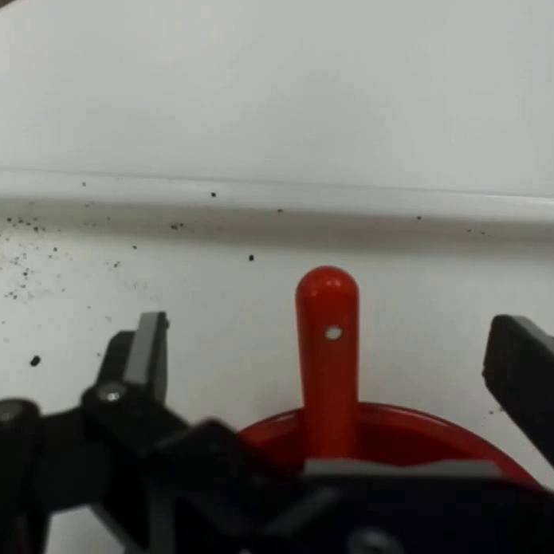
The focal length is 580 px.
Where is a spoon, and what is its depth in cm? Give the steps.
Pixel: (328, 363)
Opposite edges: (300, 363), (359, 363)
Size in the image = 359 - 300 = 59 px
Actual size ≈ 1.7 cm
Distance = focal length * actual size / size in the image = 580 * 1.7 / 59 = 16.7 cm
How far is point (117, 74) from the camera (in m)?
0.263
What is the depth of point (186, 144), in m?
0.261
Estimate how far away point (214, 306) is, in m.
0.248
